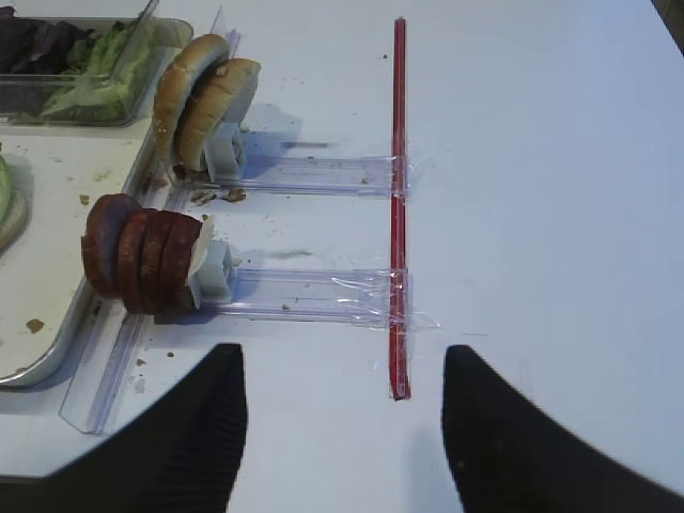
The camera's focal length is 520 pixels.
The spot at pixel (338, 421) and the red strip @ (398, 204) sit about seventeen centimetres from each other.
In this image, the depth of the red strip @ (398, 204) is roughly thirty-nine centimetres.
Of the spot at pixel (281, 119) and the spot at pixel (83, 290), the camera is farther from the spot at pixel (281, 119).
